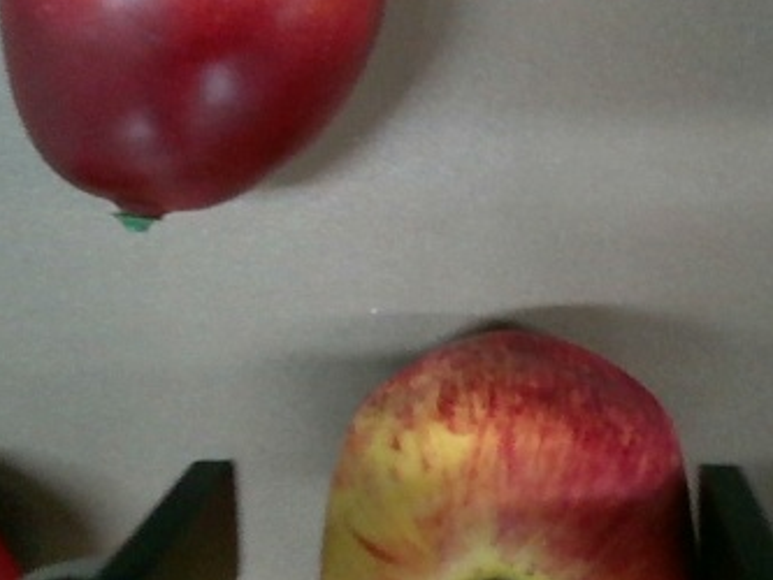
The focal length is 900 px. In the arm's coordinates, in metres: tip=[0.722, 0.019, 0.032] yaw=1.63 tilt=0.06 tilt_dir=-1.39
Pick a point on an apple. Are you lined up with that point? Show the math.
Apple: at (507, 562)
Where the gripper would land: (466, 523)
Offset right in the image ≈ 0.010 m
Offset up in the image ≈ 0.007 m (measured parallel to the ground, though from here the point appears below the landing spot)
Image right, in the arm's axes = (cos(yaw), sin(yaw)) = (cos(1.63), sin(1.63)) = (-0.059, 0.998)
Image up, in the arm's axes = (-sin(yaw), cos(yaw)) = (-0.998, -0.059)
Move = offset right · image right + offset up · image up = 0.010 · (-0.059, 0.998) + 0.007 · (-0.998, -0.059) = (-0.008, 0.010) m
Target = tip + move = (0.722, 0.019) + (-0.008, 0.010) = (0.714, 0.029) m
Length of the move = √((-0.008)² + 0.010²) = 0.013 m
Lined up (within 0.02 m)? 0.013 < 0.02, so yes
